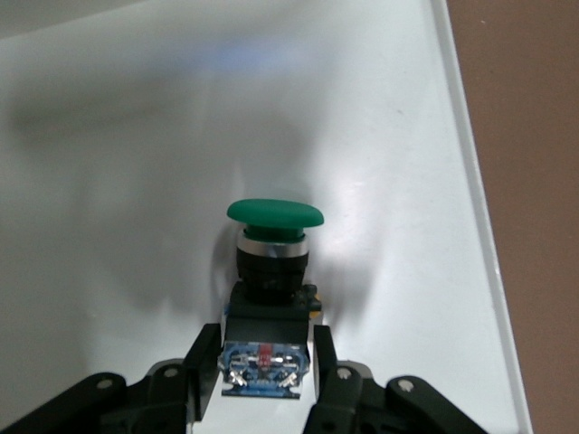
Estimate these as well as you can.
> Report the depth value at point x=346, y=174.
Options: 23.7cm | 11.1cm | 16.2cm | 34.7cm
16.2cm
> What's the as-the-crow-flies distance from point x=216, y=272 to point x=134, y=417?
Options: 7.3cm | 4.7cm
7.3cm
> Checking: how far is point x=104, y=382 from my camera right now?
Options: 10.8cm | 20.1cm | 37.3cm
10.8cm
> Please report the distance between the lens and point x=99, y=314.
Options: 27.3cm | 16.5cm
16.5cm
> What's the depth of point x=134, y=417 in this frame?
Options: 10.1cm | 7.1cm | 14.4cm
10.1cm
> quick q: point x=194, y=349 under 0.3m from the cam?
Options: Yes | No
Yes
